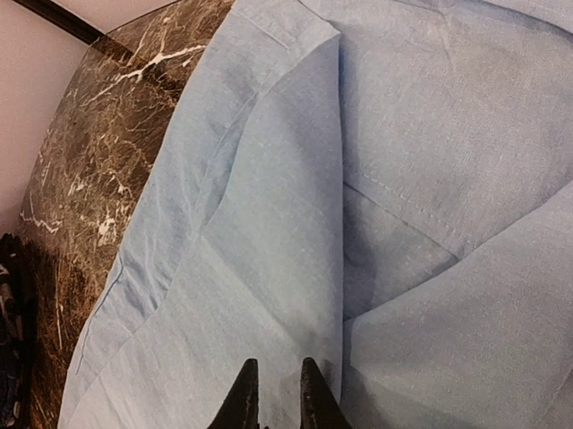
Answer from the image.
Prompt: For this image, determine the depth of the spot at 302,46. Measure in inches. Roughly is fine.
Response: 5 in

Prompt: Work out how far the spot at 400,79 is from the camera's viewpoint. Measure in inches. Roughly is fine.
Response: 4 in

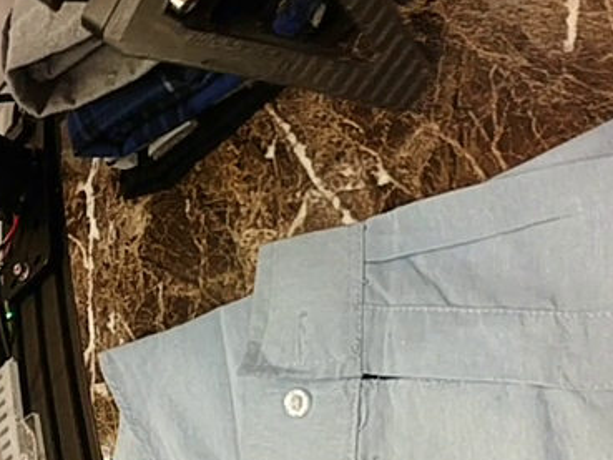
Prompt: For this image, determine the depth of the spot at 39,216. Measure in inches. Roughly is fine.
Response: 16 in

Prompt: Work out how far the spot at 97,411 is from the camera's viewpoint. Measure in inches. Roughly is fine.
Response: 12 in

